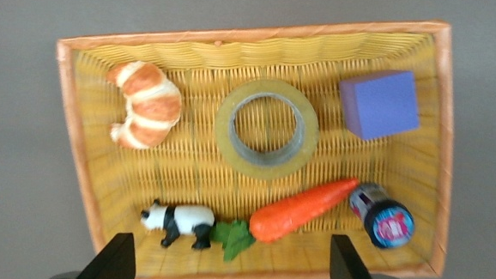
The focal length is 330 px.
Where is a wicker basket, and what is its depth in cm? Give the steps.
Pixel: (208, 63)
Endpoints: (75, 164), (451, 147)
Apparent size = sqrt((451 - 75)^2 + (164 - 147)^2) = 376 px
Actual size: about 40.0 cm
Depth = focal length * actual size / apparent size = 330 * 40.0 / 376 = 35.1 cm
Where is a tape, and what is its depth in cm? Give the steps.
Pixel: (281, 162)
Endpoints: (221, 151), (312, 106)
Apparent size = sqrt((312 - 221)^2 + (151 - 106)^2) = 102 px
Actual size: about 10.9 cm
Depth = focal length * actual size / apparent size = 330 * 10.9 / 102 = 35.3 cm
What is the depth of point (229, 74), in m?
0.398
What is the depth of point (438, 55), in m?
0.338
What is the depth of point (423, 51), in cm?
35.1
